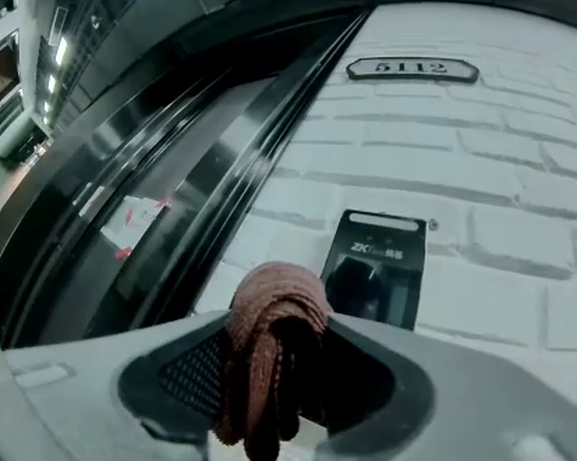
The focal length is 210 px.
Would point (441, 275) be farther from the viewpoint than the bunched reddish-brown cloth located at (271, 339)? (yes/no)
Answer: Yes.
